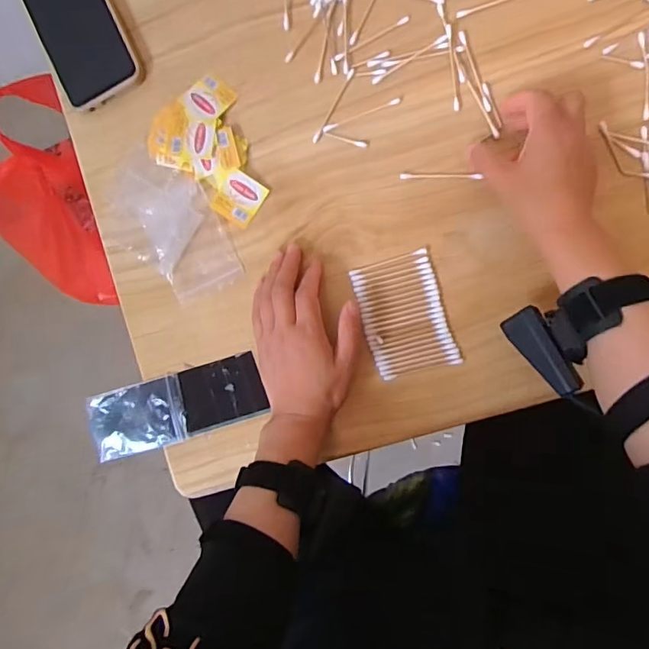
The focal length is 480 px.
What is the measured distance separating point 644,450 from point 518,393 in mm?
111

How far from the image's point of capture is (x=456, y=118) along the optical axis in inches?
16.44

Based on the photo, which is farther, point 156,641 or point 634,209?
point 634,209

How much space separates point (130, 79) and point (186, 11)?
0.08 m

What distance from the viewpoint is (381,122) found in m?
0.43

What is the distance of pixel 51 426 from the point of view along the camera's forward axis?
107.4cm

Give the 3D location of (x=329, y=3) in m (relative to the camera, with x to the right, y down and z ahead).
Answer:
(0.004, -0.285, 0.427)

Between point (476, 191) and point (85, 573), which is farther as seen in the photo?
point (85, 573)

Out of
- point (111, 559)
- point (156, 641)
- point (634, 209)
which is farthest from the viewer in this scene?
point (111, 559)

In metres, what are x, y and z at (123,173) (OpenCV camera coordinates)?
(-0.193, -0.145, 0.460)

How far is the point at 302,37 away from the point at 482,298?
28.5cm

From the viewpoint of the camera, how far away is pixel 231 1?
44.6cm

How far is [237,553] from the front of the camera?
39.3 cm

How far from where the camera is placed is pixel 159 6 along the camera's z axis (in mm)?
454

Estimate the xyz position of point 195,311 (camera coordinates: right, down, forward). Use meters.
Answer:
(-0.121, -0.013, 0.452)

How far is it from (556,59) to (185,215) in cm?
35.2

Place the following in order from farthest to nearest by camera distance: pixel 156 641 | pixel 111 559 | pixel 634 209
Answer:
pixel 111 559 → pixel 634 209 → pixel 156 641

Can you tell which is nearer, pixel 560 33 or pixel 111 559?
pixel 560 33

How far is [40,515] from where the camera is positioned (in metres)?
1.15

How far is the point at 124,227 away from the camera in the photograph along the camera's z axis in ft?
1.53

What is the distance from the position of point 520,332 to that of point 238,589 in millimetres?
307

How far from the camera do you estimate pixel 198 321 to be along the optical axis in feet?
1.49

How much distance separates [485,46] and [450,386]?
0.30 m
